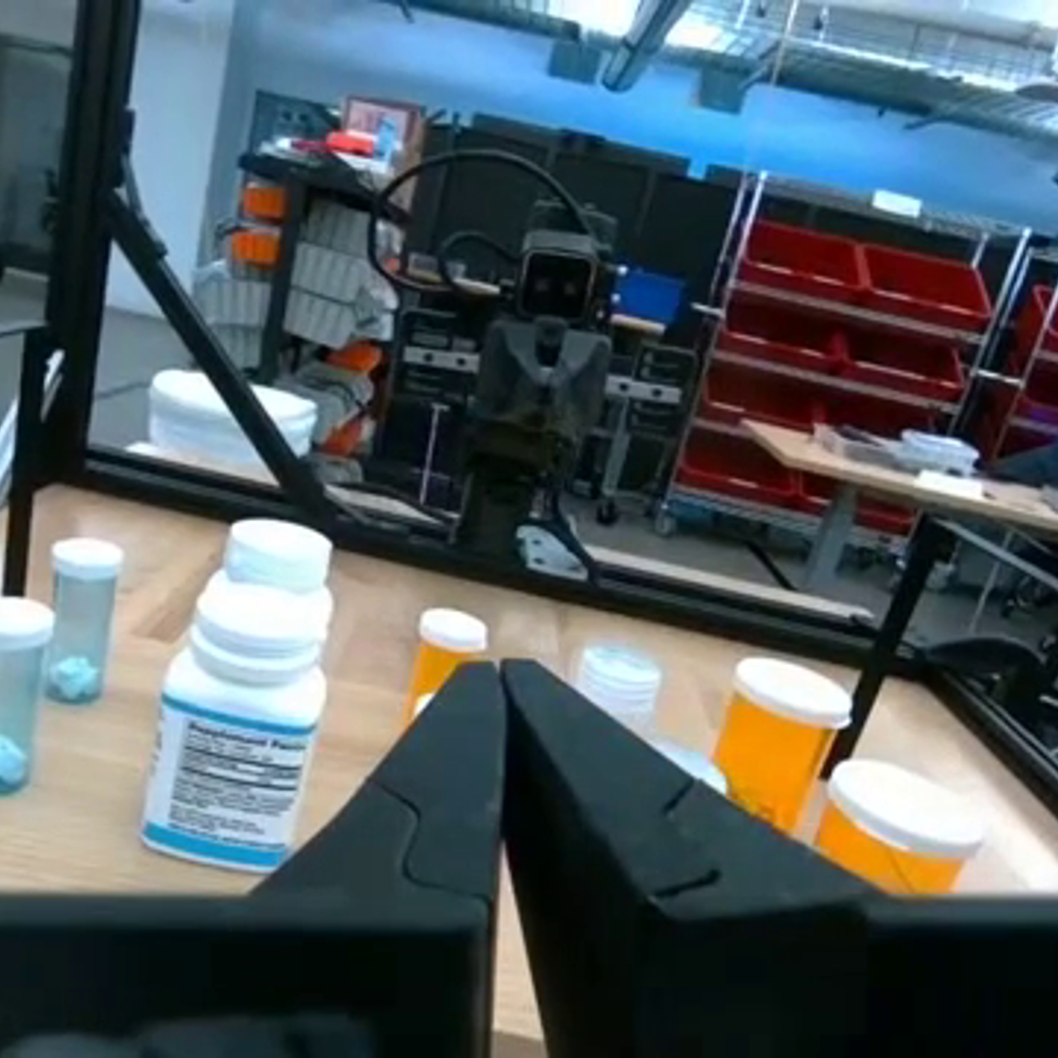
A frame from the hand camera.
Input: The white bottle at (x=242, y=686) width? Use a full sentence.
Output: The span of the white bottle at (x=242, y=686) from edge to edge is 4.7 cm.
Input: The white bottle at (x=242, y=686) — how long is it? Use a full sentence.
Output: Lengthwise, the white bottle at (x=242, y=686) comes in at around 8.8 cm.
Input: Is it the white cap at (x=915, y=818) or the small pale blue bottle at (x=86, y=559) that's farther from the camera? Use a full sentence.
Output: Between the white cap at (x=915, y=818) and the small pale blue bottle at (x=86, y=559), the more distant from the lens is the small pale blue bottle.
